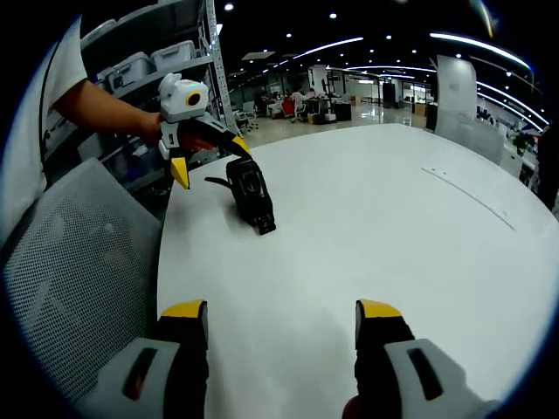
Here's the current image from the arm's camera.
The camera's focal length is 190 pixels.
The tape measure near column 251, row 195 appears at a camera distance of 24 cm.
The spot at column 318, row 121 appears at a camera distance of 395 cm.
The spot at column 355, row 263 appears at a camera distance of 19 cm.
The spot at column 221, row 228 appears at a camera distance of 27 cm.
